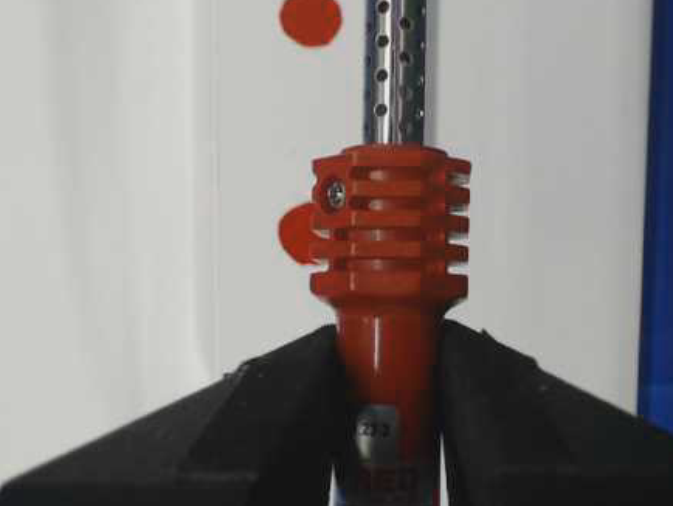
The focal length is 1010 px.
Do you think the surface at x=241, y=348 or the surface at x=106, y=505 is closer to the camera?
The surface at x=106, y=505 is nearer the lens.
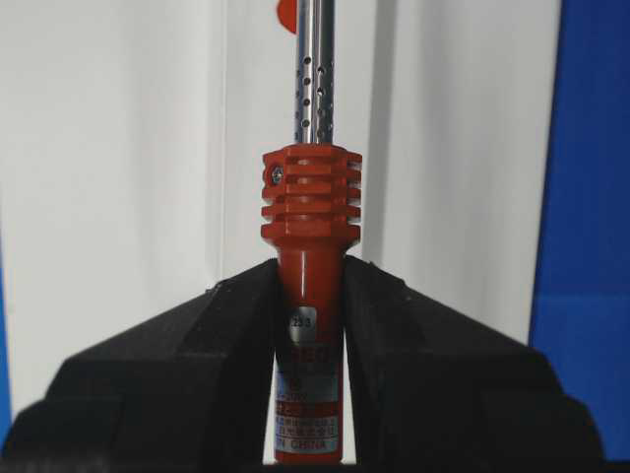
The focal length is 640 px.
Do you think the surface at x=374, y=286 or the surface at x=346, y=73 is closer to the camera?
The surface at x=374, y=286 is nearer the lens.
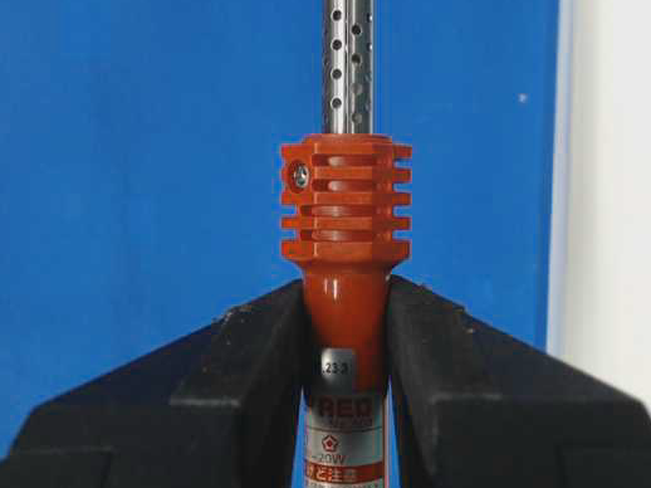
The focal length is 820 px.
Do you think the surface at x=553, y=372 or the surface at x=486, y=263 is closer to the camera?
The surface at x=553, y=372 is nearer the lens.
